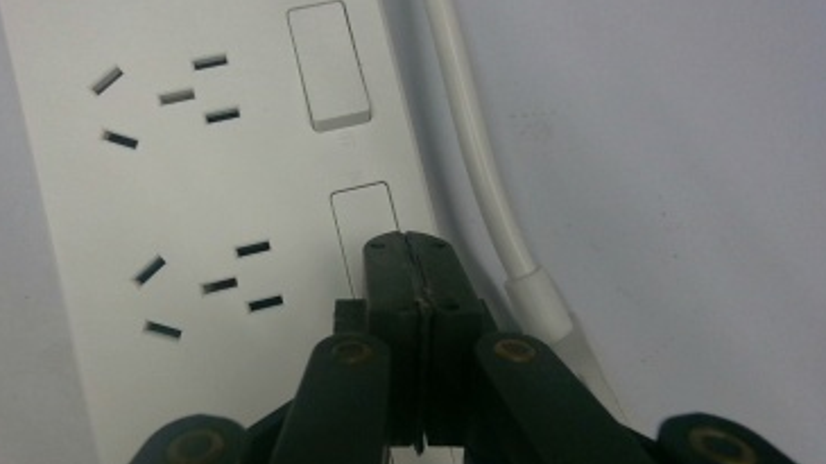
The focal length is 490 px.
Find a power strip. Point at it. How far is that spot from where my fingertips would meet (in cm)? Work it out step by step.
Where the fingertips would meet: pixel (397, 272), depth ≈ 11.2 cm
Power strip: pixel (227, 159), depth ≈ 11.0 cm
Ahead = object depth - fingertip depth = 11.0 - 11.2 = -0.2 cm
Right of the fingertips ≈ -3.8 cm
Down from the fingertips ≈ -2.5 cm
Total distance = sqrt(ahead^2 + right^2 + down^2) = sqrt((-0.2)^2 + (-3.8)^2 + (-2.5)^2) = 4.6 cm
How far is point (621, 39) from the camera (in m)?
0.143
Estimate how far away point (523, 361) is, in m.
0.069
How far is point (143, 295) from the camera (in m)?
0.108
